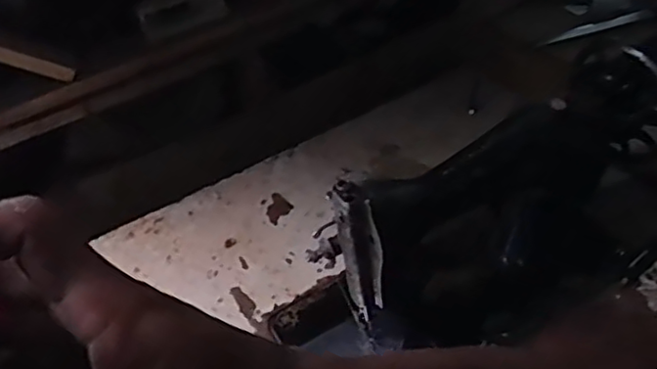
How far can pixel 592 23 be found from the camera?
88.7cm

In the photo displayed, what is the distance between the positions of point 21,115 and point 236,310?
0.36m

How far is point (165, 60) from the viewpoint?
2.996 ft

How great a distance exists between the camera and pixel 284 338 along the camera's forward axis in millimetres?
685

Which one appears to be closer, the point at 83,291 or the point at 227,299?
the point at 83,291

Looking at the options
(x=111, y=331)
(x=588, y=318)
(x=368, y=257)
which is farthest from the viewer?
(x=588, y=318)

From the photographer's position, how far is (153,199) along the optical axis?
3.088 ft

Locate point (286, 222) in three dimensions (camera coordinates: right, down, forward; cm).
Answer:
(-5.2, 4.7, 81.8)

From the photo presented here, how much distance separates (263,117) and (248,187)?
17.7 centimetres

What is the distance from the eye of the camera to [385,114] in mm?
945

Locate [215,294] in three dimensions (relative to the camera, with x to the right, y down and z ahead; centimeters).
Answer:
(-12.7, 12.3, 74.1)

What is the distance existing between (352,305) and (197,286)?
0.672 feet

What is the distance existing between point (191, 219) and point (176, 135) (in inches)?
6.86

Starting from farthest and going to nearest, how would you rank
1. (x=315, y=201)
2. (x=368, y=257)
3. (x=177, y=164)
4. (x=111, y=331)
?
1. (x=177, y=164)
2. (x=315, y=201)
3. (x=368, y=257)
4. (x=111, y=331)

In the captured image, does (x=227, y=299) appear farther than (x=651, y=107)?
Yes

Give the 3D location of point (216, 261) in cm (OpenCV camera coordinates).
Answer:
(-13.3, 9.2, 78.2)

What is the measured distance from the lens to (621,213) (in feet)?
2.25

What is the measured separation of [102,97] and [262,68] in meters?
0.25

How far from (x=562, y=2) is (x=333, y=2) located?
0.33 m

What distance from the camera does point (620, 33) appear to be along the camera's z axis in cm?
87.0

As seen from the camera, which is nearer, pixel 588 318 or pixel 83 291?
pixel 83 291

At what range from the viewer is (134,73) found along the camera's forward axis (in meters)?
0.89

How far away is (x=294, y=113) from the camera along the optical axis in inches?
40.51
